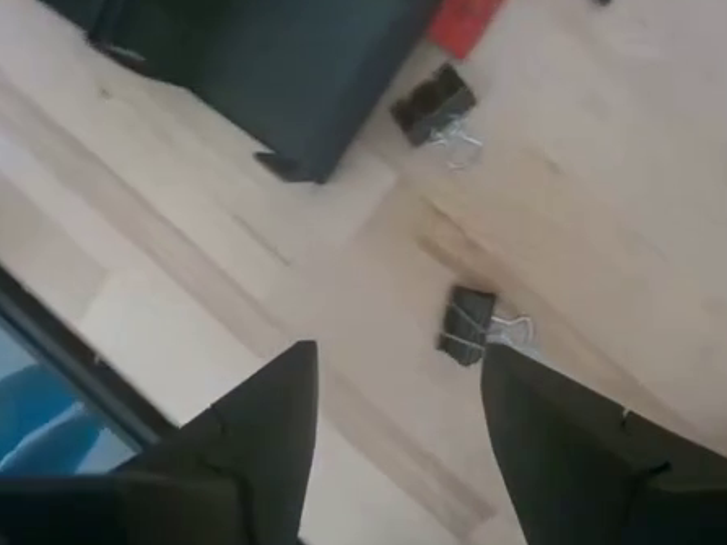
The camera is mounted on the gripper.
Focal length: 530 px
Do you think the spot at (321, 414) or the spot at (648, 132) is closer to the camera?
the spot at (321, 414)

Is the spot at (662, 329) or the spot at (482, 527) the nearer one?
the spot at (662, 329)

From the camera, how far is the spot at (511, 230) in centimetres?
approximately 23.4 cm

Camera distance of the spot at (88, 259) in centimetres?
approximately 28.7 cm

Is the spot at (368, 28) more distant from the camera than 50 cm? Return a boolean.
false

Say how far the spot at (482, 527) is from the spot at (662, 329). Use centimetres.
approximately 13.1 cm

